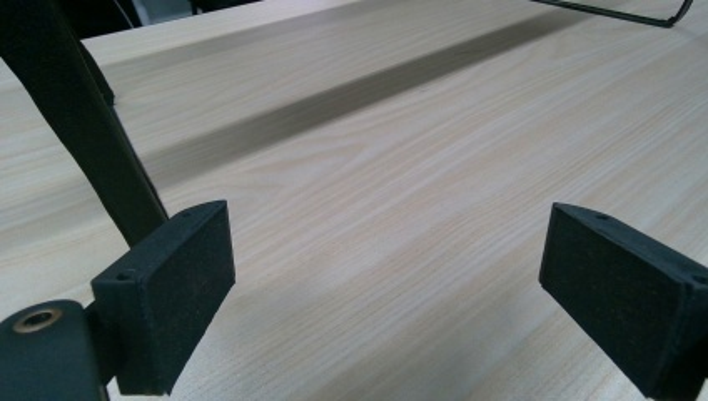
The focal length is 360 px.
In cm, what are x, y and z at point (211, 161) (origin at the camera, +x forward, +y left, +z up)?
(24.7, 9.7, 2.7)

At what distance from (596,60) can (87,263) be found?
438 mm

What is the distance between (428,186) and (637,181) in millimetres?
127

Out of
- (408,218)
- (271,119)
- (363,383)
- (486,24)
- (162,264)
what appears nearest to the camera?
(162,264)

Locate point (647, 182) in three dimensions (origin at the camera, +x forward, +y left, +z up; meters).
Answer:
(0.218, -0.178, 0.011)

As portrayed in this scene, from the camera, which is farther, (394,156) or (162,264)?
(394,156)

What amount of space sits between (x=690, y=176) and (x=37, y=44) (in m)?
0.31

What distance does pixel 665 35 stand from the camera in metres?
0.39

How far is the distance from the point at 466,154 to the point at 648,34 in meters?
0.32

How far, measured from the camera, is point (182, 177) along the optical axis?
0.771 ft

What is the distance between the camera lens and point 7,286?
17.7 centimetres

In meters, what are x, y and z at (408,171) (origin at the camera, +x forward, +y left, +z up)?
(0.233, -0.035, 0.019)

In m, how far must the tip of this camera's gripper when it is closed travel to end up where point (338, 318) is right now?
0.07

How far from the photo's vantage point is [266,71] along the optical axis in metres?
0.35

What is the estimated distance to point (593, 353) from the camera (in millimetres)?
144

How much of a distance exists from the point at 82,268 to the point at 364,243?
145 millimetres

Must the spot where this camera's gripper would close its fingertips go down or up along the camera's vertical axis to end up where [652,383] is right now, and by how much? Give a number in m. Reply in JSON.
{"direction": "down", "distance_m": 0.024}

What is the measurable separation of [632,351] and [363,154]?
0.20 metres

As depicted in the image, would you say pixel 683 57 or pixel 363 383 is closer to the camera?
pixel 363 383

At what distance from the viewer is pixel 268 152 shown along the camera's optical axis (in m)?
0.25

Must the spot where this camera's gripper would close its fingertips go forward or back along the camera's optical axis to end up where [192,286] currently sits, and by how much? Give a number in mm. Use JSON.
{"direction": "back", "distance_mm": 33}

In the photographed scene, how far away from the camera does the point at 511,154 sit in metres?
0.24

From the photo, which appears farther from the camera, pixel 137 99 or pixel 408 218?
pixel 137 99

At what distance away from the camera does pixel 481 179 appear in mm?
224

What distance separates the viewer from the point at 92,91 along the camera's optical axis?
0.10 metres

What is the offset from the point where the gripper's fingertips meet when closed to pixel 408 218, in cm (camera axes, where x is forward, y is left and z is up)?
(8.9, -2.1, -0.2)

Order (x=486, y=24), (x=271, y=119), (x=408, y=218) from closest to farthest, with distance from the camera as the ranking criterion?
(x=408, y=218), (x=271, y=119), (x=486, y=24)
